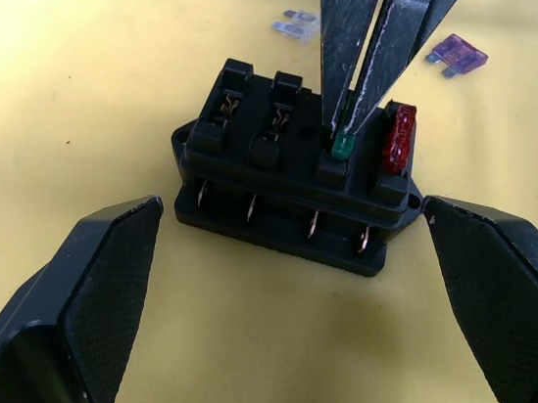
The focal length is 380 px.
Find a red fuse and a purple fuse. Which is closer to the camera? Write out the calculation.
Red fuse: at (397, 148), depth ≈ 9.7 cm
Purple fuse: at (463, 58), depth ≈ 15.9 cm
Comparison: 9.7 < 15.9
Closer to the camera: red fuse
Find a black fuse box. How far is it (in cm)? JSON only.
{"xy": [264, 185], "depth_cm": 10.3}
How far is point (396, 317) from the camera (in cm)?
10.7
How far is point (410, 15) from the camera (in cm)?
8.1
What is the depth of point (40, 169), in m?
0.132
